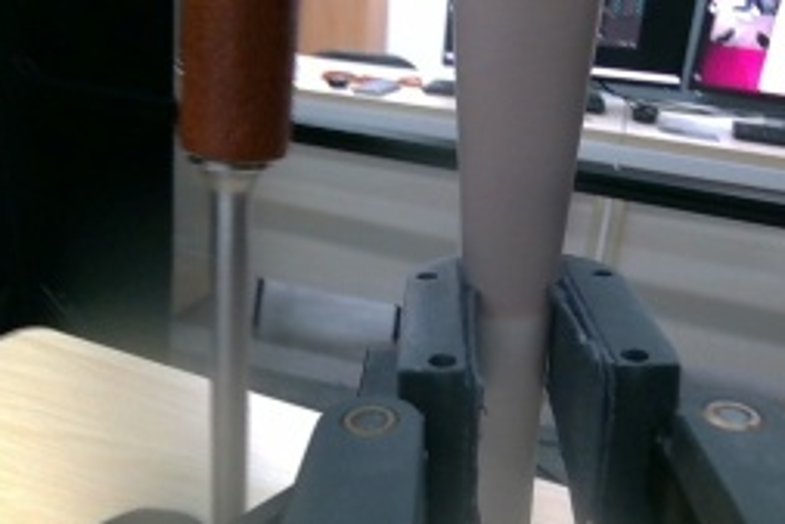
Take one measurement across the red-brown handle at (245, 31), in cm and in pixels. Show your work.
Physical size ≈ 1.8 cm
Endpoints: (182, 28), (297, 34)
Size in the image = √((297 - 182)² + (34 - 28)²) = 115 px
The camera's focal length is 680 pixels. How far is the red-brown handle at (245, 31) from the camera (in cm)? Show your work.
Depth = focal length × physical size / size in the image = 680 × 1.8 / 115 = 10.6 cm
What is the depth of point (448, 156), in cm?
109.7
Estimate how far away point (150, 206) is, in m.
1.323
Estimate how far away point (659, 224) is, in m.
1.411
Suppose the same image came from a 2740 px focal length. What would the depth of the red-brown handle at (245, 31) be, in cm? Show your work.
Depth = focal length × physical size / size in the image = 2740 × 1.8 / 115 = 42.9 cm
